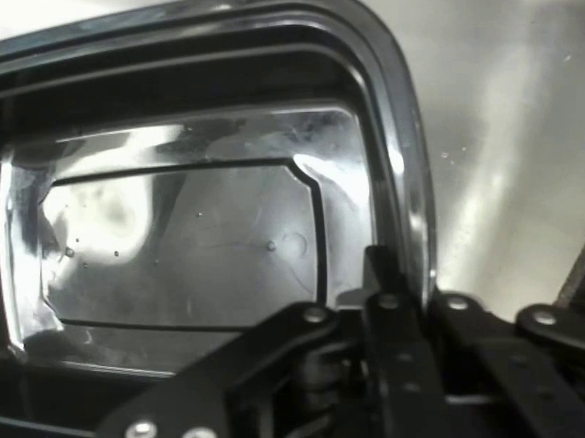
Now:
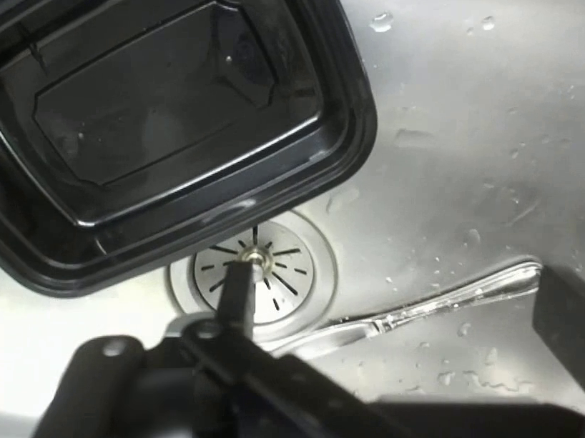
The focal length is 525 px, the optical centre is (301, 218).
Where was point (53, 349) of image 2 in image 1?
hidden
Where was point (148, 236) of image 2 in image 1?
hidden
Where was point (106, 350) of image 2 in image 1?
on the gripper
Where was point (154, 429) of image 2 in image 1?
on the gripper
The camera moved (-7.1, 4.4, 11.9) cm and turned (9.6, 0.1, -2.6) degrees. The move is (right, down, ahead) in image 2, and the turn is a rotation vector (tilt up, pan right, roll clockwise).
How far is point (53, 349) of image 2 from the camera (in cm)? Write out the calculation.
Same point in image 1: hidden, so can't triangulate
Depth by eye ≈ 37.0 cm
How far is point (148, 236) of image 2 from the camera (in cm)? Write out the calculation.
Same point in image 1: hidden, so can't triangulate
Depth by eye ≈ 32.1 cm
